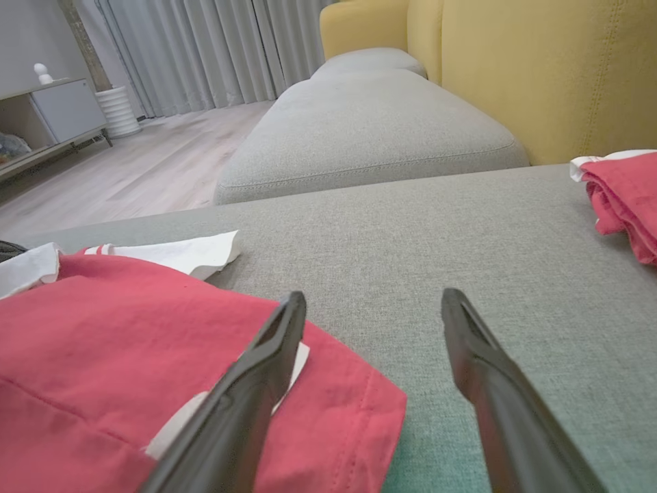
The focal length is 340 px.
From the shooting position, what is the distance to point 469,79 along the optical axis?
0.952m

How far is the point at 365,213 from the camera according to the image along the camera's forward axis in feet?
1.005

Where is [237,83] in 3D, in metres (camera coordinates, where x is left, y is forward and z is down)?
(0.884, 3.582, -1.609)

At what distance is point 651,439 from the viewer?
11.0 centimetres

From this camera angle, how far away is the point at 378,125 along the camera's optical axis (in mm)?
631

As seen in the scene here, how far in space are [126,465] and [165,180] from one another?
196.5cm

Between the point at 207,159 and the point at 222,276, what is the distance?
6.495 ft

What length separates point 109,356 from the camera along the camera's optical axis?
0.458 ft

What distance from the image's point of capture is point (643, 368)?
0.133 m

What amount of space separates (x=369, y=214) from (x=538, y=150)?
435 millimetres

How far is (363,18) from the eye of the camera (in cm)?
244.9

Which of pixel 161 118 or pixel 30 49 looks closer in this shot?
pixel 30 49

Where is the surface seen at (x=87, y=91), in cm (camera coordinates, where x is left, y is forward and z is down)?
(172.5, 266.4, -111.0)

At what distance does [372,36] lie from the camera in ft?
8.152

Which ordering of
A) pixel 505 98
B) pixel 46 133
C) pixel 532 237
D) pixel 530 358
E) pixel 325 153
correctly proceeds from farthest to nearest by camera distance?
pixel 46 133, pixel 505 98, pixel 325 153, pixel 532 237, pixel 530 358

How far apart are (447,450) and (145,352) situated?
0.129 meters

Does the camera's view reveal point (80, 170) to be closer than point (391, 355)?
No

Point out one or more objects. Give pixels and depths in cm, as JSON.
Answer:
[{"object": "grey ottoman", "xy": [368, 131], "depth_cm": 62.3}, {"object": "red cloth", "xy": [68, 370], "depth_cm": 13.4}]
